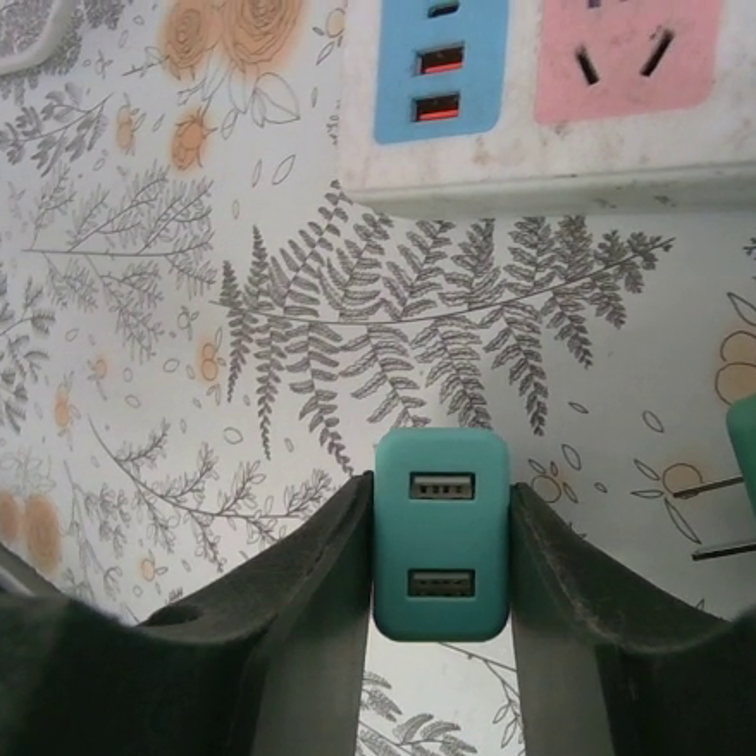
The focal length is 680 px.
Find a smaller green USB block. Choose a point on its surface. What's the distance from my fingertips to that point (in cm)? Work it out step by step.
Where the fingertips would meet: at (439, 497), depth ≈ 14.9 cm
Smaller green USB block: at (441, 477), depth ≈ 12.7 cm
Ahead = object depth − fingertip depth = 12.7 − 14.9 = -2.2 cm
Right of the fingertips ≈ 0.1 cm
Down from the fingertips ≈ -0.6 cm
Distance = √(ahead² + right² + down²) = √((-2.2)² + 0.1² + (-0.6)²) = 2.3 cm
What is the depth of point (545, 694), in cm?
9.1
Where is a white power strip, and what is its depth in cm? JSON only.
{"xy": [641, 104], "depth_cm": 12.0}
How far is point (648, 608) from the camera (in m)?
0.08
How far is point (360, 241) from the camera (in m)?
0.20
